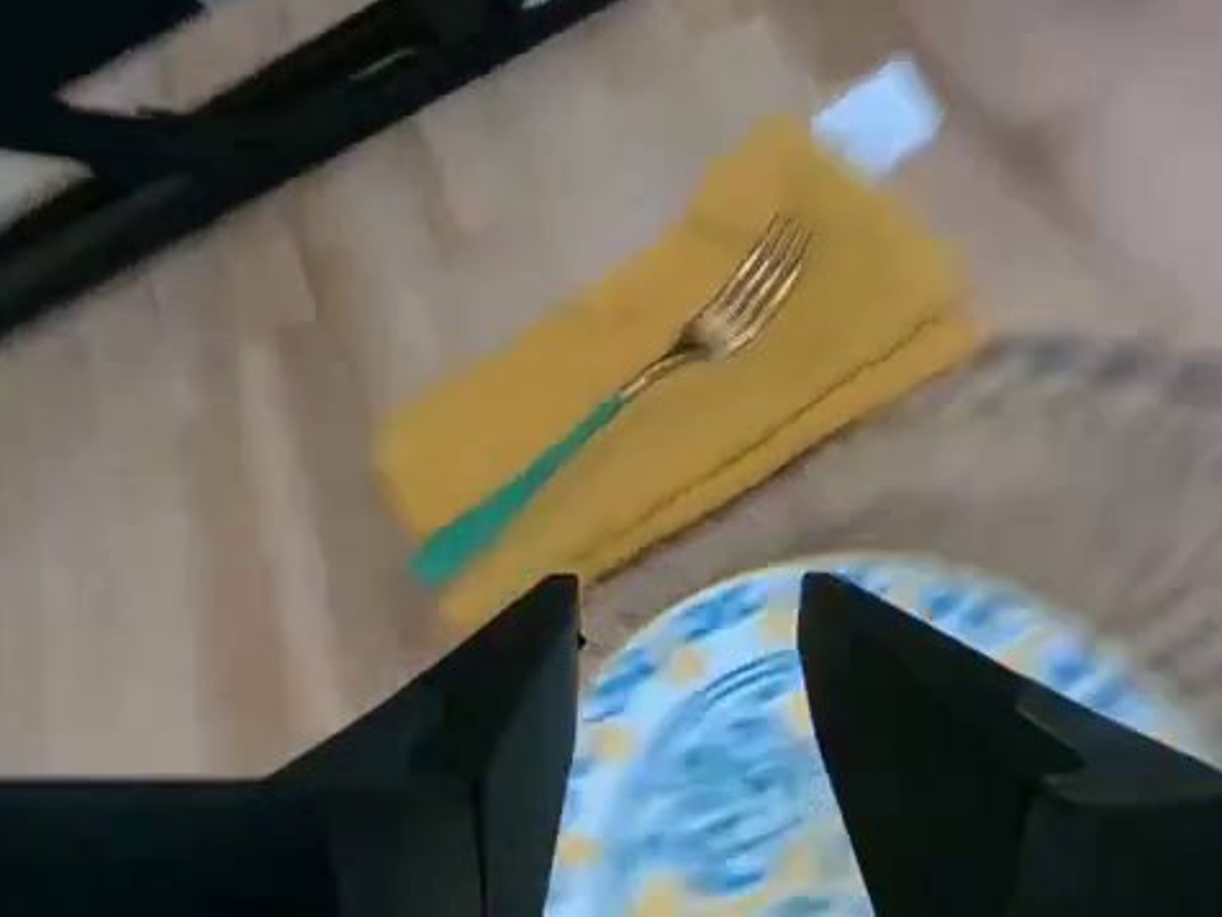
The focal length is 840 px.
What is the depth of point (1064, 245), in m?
0.326
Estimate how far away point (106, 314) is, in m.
0.449
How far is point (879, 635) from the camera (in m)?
0.084
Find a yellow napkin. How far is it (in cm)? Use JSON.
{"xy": [869, 330], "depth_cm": 30.7}
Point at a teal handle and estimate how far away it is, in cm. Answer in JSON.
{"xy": [463, 540], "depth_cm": 32.5}
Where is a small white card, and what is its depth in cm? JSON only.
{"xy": [874, 124], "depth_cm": 37.4}
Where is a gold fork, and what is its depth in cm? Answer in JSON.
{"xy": [720, 330], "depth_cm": 33.3}
